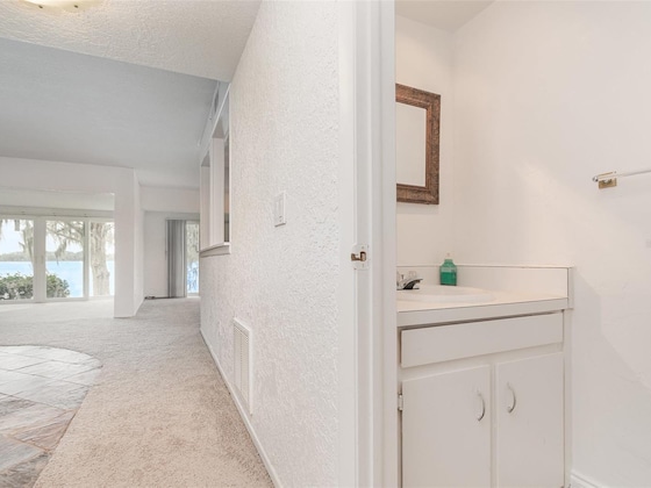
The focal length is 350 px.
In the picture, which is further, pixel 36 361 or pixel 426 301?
pixel 36 361

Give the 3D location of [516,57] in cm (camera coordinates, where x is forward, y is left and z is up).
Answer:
(170, -91, 89)

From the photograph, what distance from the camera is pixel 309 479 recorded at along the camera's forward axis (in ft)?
3.58

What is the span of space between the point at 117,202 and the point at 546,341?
19.7 feet

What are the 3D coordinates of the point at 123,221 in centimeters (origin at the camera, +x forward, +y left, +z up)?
(549, 322, 36)

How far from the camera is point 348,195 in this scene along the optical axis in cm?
86

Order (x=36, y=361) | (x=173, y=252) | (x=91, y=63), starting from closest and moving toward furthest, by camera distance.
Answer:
(x=91, y=63)
(x=36, y=361)
(x=173, y=252)

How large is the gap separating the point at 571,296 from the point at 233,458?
164 cm

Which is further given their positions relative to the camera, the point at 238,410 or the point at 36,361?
the point at 36,361

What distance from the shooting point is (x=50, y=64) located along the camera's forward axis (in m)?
2.61

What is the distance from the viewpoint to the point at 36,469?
4.91ft

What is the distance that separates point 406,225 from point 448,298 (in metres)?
0.72

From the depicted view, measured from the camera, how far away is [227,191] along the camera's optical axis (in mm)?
3184

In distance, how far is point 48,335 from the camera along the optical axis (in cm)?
422

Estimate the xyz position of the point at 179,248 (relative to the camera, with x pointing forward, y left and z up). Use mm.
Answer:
(8317, 3515, -95)

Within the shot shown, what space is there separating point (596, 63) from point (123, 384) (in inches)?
129

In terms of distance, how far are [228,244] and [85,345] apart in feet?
8.60

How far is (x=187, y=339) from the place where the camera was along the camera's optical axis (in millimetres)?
3950

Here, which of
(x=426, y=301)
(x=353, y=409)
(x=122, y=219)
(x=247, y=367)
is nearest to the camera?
(x=353, y=409)

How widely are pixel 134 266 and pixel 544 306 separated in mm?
5856

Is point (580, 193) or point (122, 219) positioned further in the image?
point (122, 219)

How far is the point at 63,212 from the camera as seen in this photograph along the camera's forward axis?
790 centimetres

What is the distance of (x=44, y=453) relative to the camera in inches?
63.7
